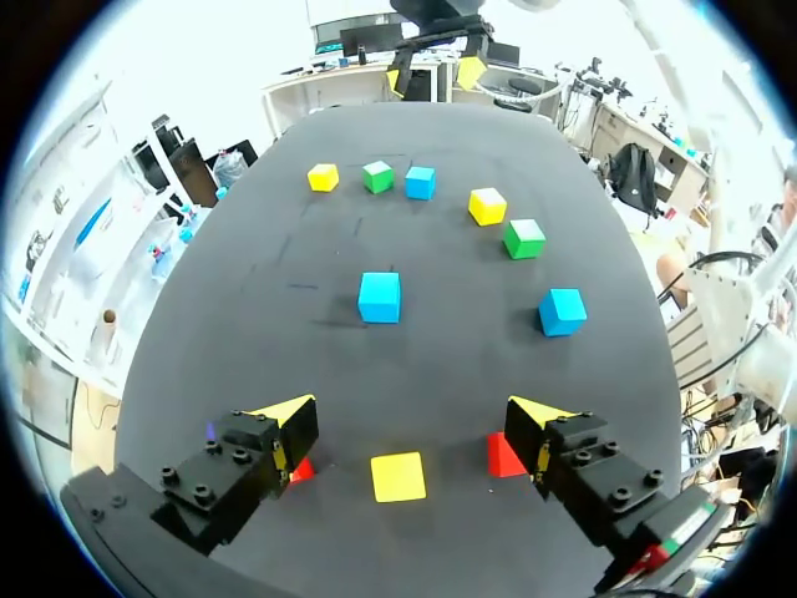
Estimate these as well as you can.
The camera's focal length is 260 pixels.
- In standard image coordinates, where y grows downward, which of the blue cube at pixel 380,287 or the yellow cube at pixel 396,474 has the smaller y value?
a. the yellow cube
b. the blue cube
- b
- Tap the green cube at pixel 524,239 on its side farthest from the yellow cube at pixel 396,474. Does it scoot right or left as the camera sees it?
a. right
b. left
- b
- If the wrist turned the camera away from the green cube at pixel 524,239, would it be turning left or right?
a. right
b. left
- b
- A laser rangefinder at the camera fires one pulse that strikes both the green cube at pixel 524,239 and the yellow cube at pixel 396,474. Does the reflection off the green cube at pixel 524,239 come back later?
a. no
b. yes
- b
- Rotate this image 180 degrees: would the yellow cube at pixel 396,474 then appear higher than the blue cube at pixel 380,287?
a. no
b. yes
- b
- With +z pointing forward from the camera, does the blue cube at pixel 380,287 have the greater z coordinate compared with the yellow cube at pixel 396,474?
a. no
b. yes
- b
